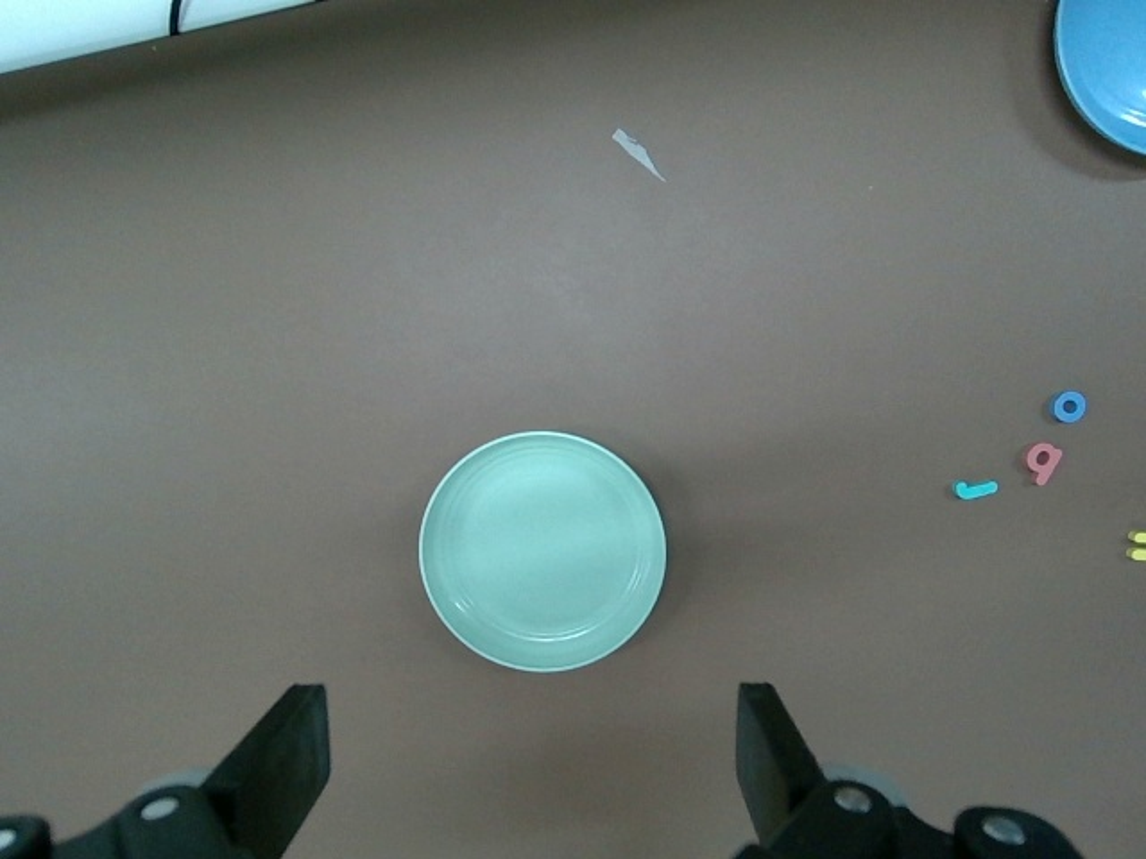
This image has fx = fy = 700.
width (the green plate)	7.8 inches
